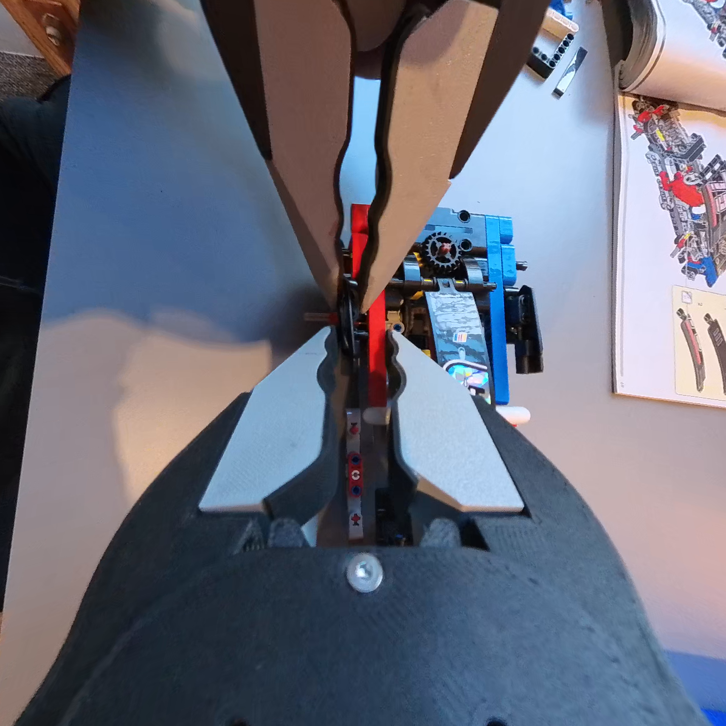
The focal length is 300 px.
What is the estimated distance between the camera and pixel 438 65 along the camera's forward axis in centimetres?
8.7

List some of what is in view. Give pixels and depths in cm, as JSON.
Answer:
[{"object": "open instruction booklet", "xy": [675, 243], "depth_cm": 23.9}, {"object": "red beam", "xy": [376, 353], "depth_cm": 14.7}]

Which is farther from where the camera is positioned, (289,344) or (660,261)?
(660,261)

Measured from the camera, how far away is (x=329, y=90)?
0.289 feet

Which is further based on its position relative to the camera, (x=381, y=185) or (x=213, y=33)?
(x=381, y=185)

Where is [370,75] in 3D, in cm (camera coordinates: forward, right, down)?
(12.2, 0.3, -11.5)

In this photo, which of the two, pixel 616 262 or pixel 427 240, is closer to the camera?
pixel 427 240

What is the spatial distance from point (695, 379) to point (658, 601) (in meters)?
0.159

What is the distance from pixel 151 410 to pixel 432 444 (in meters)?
0.166

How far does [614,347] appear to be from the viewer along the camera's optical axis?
22.1cm

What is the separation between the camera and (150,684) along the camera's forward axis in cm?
3.9

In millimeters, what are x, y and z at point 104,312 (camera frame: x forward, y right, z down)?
(173, -147, -29)

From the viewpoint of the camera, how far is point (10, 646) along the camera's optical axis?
0.492 ft

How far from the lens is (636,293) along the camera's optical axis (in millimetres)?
229

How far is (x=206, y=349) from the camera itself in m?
0.180

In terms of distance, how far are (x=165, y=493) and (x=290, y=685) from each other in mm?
45

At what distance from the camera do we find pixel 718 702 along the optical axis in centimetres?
20.6

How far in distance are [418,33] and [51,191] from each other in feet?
1.127
